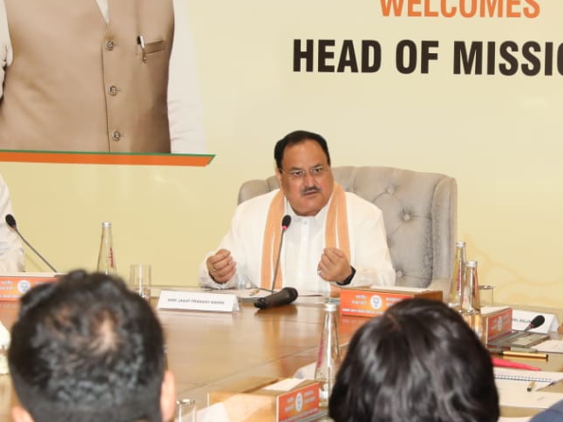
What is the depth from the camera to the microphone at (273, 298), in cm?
435.9
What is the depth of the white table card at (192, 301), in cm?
429.3
